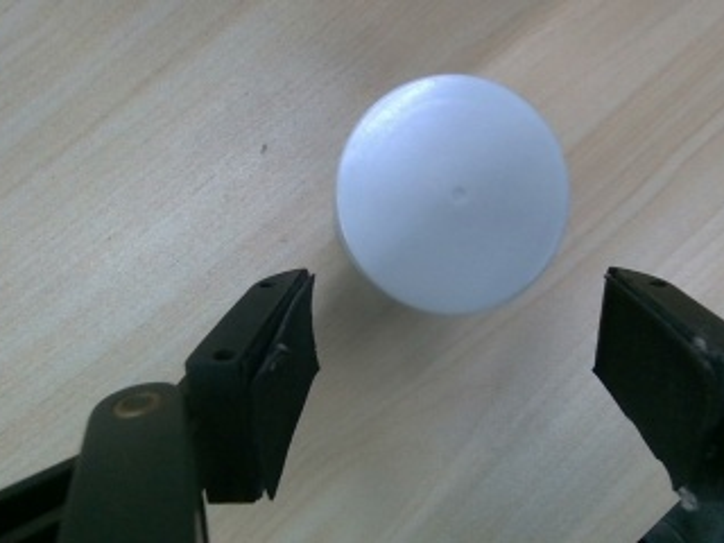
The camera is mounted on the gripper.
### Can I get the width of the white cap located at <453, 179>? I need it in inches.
1.5in

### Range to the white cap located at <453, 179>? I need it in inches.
3.2in

